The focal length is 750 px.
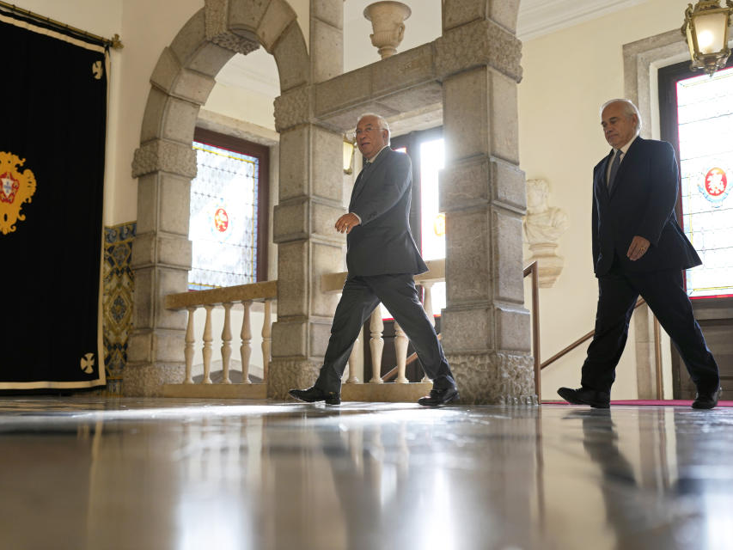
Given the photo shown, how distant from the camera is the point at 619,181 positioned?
138 inches

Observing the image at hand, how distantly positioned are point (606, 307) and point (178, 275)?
4651mm

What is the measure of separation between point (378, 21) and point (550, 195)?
12.5 feet

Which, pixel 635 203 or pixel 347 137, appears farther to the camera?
pixel 347 137

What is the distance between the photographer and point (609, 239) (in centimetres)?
350

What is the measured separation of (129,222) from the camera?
7.48m

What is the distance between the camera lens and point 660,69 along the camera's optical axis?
8.48 meters

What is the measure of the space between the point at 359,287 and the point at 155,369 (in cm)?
360

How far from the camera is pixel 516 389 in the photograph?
4.20 m

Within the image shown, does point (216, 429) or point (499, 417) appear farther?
point (499, 417)

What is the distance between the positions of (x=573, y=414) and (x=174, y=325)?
16.8ft

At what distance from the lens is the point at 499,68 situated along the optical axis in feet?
14.8

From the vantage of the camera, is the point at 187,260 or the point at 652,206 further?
the point at 187,260

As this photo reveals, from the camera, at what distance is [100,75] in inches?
303

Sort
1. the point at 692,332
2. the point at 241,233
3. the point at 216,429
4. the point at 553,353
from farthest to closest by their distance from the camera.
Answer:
the point at 241,233, the point at 553,353, the point at 692,332, the point at 216,429

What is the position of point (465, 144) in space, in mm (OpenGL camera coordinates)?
(587, 774, -4464)

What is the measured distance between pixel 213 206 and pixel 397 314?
286 inches

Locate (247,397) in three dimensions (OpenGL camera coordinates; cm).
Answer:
(-95, -97, -590)

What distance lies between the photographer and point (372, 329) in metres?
5.21

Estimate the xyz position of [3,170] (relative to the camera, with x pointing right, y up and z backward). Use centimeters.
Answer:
(-339, 97, -689)

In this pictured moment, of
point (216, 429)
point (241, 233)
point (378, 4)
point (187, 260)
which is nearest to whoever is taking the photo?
point (216, 429)

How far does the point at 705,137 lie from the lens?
8171 millimetres

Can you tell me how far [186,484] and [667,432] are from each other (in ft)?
3.71
